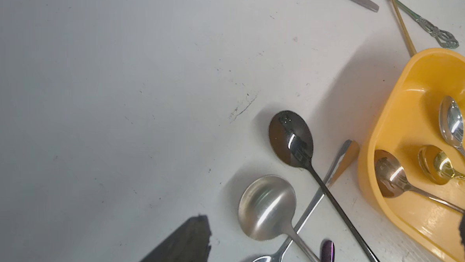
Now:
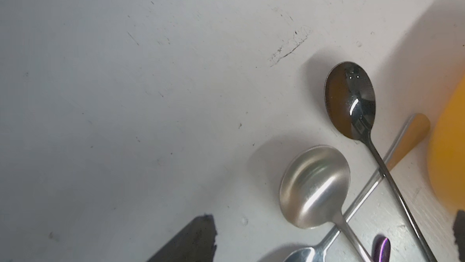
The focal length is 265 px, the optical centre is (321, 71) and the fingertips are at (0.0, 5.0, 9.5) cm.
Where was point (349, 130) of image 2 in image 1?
[289, 160]
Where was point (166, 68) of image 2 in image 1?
[151, 137]
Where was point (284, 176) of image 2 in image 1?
[240, 202]
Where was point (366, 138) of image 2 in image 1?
[305, 165]
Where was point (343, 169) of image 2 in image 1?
[286, 190]
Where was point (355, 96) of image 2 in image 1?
[291, 134]
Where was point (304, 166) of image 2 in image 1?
[255, 192]
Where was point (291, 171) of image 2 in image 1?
[245, 198]
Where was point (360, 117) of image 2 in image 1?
[299, 149]
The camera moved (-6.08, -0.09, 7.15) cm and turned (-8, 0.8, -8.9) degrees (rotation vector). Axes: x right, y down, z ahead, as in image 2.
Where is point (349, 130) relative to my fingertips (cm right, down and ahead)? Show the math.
Match in image 1: (289, 160)
Lens distortion: small
With the camera's turn undone = (289, 160) rotated by (8, -0.8, 8.9) degrees = (276, 115)
Shift in x = 276 - 349 = -73 px
Pixels from centre = 276 - 321 = -45 px
Depth = (focal length * move right - pixels from centre * move ahead) / shift = (265 * (-6.08) - (-45) * 7.15) / (-73) = (-1611.2 - (-321.75)) / (-73) = -1289.45 / (-73) = 17.7 cm
Right of the camera ≈ 1.8 cm
Down from the camera ≈ 3.6 cm
From the fingertips = (right, down, depth) - fingertips = (1.8, 3.6, 17.7) - (0.0, 5.0, 9.5) = (1.8, -1.4, 8.2) cm
Would closing now pinch that exact spot? no
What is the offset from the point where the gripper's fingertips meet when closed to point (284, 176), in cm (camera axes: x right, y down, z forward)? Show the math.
Match in image 1: (240, 202)
Lens distortion: small
With the camera's turn undone = (240, 202) rotated by (8, -0.8, 8.9) degrees = (225, 146)
Shift in x = 225 - 284 = -59 px
Pixels from centre = 225 - 321 = -96 px
Depth = (focal length * move right - pixels from centre * move ahead) / shift = (265 * (-6.08) - (-96) * 7.15) / (-59) = (-1611.2 - (-686.4)) / (-59) = -924.8 / (-59) = 15.7 cm
Right of the camera ≈ -2.2 cm
Down from the camera ≈ 5.8 cm
From the fingertips = (right, down, depth) - fingertips = (-2.2, 5.8, 15.7) - (0.0, 5.0, 9.5) = (-2.2, 0.8, 6.2) cm
Would closing now pinch that exact spot? no
